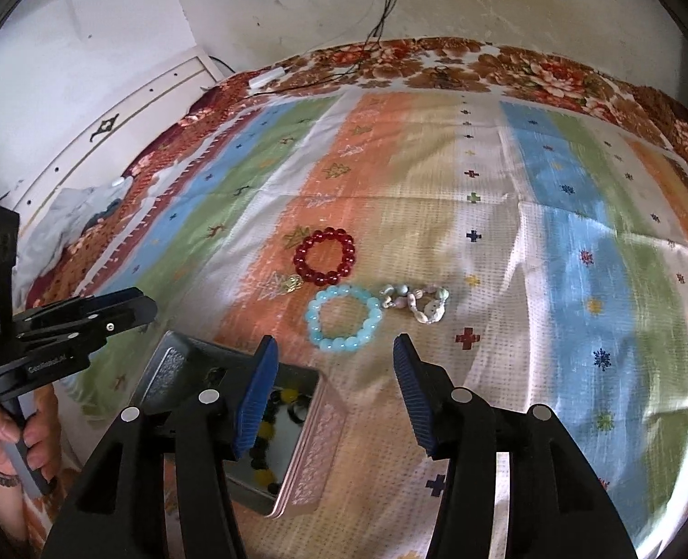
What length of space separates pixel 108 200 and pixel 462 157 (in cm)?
84.4

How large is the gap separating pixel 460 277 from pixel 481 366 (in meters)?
0.089

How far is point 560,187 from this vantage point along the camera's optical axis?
0.283 meters

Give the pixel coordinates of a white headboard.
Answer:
[112,127]

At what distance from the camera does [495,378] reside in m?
0.180

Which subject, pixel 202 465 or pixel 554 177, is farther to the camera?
pixel 554 177

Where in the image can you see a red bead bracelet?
(325, 256)

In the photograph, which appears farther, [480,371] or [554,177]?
[554,177]

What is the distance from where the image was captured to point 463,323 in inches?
8.65

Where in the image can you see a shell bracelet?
(416, 302)

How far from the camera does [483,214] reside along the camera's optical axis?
28.3cm

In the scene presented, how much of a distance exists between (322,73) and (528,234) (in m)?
0.843

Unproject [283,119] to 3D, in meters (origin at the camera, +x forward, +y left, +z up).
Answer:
(0.583, 0.145, 0.380)

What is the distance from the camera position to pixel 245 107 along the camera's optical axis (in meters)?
0.732

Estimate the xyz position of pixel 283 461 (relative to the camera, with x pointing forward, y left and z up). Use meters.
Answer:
(0.178, 0.045, -0.139)

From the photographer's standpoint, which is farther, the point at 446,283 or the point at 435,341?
the point at 446,283

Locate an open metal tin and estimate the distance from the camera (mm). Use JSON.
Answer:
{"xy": [305, 460], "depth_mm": 125}

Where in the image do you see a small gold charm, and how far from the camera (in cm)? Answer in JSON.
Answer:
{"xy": [290, 284], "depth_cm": 28.7}

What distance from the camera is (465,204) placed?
0.973 ft

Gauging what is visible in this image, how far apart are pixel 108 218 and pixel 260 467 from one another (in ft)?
2.285

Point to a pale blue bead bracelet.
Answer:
(343, 318)

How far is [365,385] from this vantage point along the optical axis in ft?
0.683

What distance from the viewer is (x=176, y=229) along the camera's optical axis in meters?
0.402
